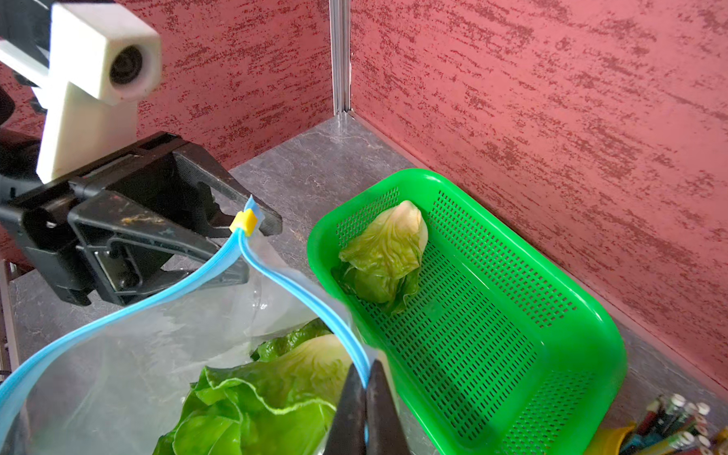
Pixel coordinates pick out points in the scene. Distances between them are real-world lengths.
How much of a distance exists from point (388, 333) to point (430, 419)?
0.459 feet

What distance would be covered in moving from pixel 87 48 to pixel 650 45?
0.47 m

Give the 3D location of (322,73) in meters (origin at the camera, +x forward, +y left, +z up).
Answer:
(0.666, 0.104, 0.353)

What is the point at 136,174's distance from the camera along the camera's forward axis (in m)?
0.16

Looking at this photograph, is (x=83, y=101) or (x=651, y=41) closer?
(x=83, y=101)

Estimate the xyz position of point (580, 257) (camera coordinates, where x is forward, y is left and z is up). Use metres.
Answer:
(0.478, -0.373, -0.047)

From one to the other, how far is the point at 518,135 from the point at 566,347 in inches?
11.91

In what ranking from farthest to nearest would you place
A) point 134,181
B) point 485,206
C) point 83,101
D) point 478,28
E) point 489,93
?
point 485,206 > point 489,93 > point 478,28 > point 134,181 > point 83,101

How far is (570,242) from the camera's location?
0.47 meters

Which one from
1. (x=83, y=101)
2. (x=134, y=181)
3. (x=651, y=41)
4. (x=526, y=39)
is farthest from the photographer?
(x=526, y=39)

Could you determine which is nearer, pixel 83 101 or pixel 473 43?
pixel 83 101

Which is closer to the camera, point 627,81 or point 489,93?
point 627,81

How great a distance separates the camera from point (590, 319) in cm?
35.2

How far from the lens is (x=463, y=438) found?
347 mm

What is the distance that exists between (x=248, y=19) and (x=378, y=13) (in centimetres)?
24.6

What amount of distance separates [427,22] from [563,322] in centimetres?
48.7

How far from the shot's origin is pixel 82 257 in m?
0.15

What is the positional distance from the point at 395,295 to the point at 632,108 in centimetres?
35.7

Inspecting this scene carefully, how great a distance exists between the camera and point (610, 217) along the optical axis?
0.41 meters

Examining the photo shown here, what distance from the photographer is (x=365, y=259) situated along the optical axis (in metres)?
0.36

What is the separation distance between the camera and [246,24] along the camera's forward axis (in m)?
0.49

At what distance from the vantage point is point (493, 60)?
1.375 feet

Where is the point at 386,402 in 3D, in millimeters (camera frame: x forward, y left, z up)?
(75, -6, -45)
